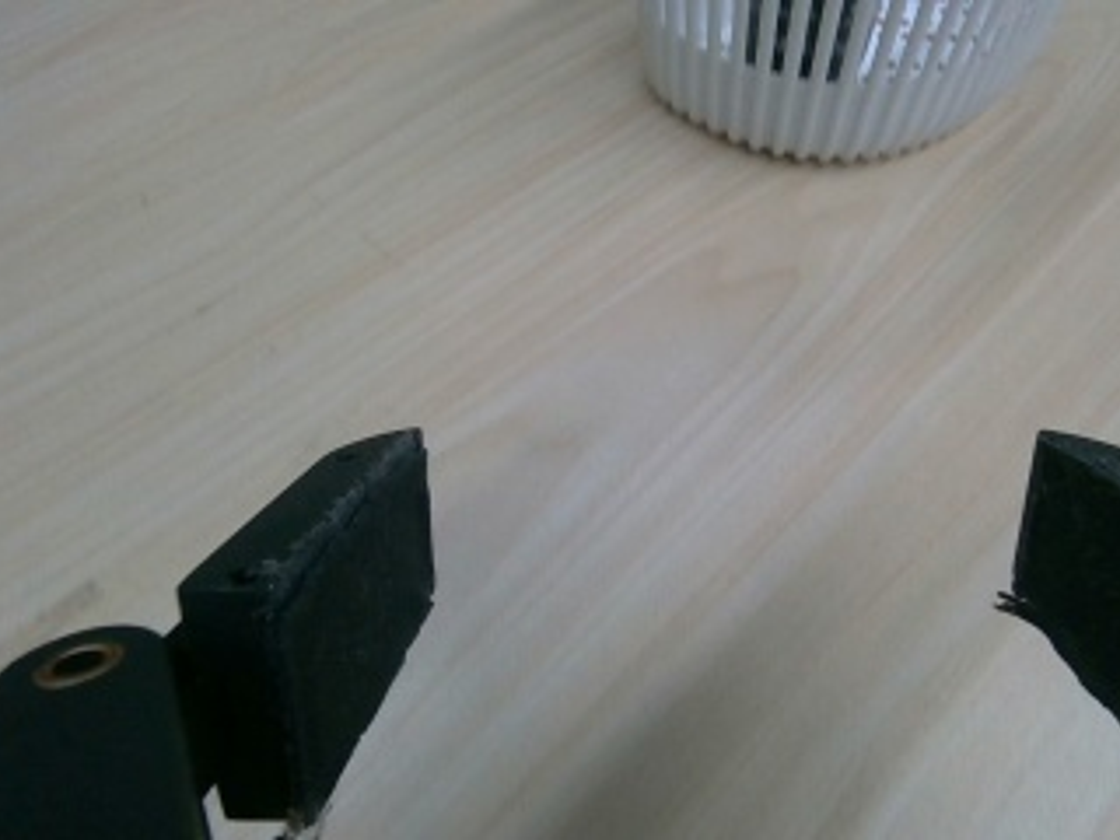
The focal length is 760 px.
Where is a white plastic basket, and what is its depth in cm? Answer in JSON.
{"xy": [831, 78], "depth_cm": 20.9}
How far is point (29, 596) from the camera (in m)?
0.168
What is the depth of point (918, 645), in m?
0.164
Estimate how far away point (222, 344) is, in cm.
20.3
